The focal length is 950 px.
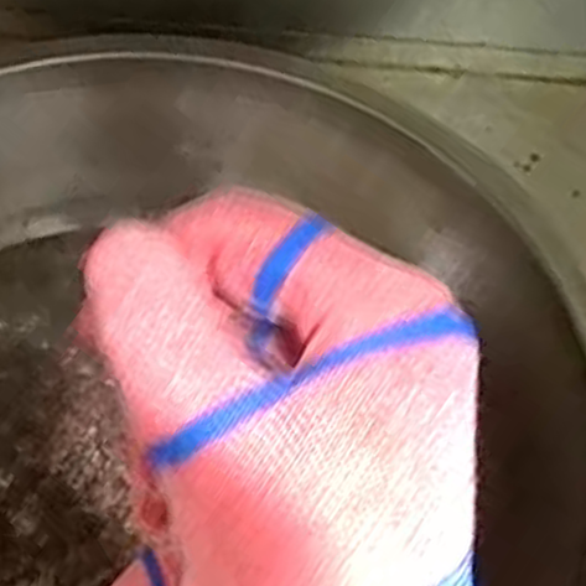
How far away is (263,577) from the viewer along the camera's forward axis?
16.9 centimetres

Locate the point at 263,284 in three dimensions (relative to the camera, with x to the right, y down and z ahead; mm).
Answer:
(-6, -2, 189)

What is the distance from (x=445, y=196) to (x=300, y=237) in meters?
0.744

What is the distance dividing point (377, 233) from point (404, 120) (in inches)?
4.28

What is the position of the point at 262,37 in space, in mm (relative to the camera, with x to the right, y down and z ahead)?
(-33, -260, 974)

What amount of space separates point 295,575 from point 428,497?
0.028m

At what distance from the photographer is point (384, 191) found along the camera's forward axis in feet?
3.041

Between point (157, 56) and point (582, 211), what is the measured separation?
0.428 m

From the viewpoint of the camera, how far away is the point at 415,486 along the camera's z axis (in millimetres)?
175

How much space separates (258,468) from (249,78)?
791 millimetres

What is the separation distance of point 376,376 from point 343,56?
0.863 meters

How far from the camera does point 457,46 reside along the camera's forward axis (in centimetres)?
102.6

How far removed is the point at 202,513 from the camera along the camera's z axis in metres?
0.169

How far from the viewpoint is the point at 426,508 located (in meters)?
0.177

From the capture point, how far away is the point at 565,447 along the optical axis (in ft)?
2.548

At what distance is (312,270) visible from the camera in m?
0.185

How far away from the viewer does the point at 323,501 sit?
0.550ft

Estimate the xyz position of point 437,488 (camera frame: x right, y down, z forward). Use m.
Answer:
(0.026, 0.036, 0.180)
